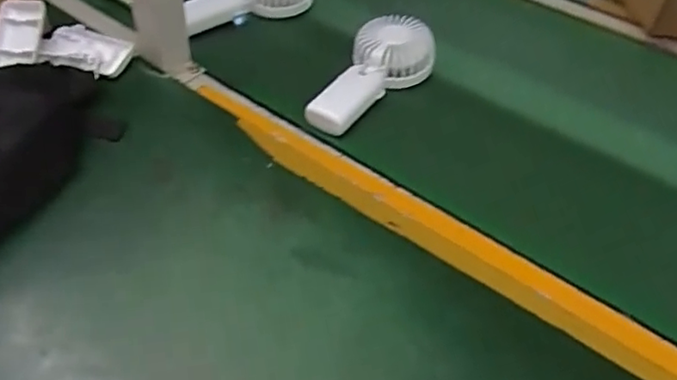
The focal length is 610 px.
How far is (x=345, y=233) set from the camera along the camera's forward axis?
506mm

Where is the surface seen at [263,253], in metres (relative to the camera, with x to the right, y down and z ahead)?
(-0.059, 0.048, 0.486)

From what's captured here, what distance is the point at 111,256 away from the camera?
19.08 inches

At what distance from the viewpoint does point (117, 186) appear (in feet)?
1.710

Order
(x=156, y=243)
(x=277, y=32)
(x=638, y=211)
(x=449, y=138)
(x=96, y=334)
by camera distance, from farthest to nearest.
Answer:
1. (x=277, y=32)
2. (x=449, y=138)
3. (x=638, y=211)
4. (x=156, y=243)
5. (x=96, y=334)

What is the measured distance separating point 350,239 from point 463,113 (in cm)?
21.6

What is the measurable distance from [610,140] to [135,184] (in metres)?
0.562

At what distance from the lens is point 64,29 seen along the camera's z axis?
0.641 meters

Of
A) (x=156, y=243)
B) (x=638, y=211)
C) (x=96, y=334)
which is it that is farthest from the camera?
(x=638, y=211)

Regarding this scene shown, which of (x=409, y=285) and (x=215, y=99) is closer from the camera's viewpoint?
(x=409, y=285)

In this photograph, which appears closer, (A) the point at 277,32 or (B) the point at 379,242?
(B) the point at 379,242

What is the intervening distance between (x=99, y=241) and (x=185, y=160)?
0.102 metres

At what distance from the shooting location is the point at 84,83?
58.4 cm

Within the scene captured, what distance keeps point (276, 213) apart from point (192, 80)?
0.203 metres

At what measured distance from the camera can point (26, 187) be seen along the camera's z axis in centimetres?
49.2

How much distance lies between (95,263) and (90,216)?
4.4 cm

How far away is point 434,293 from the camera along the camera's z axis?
476 millimetres

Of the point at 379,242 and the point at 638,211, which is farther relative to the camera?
the point at 638,211

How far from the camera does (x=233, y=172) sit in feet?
1.760

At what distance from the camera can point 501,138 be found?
617mm

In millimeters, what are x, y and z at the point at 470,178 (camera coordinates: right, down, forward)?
(129, -13, 601)

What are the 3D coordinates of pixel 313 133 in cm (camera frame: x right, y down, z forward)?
(-2.5, -5.6, 59.6)

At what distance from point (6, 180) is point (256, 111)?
23.3 cm
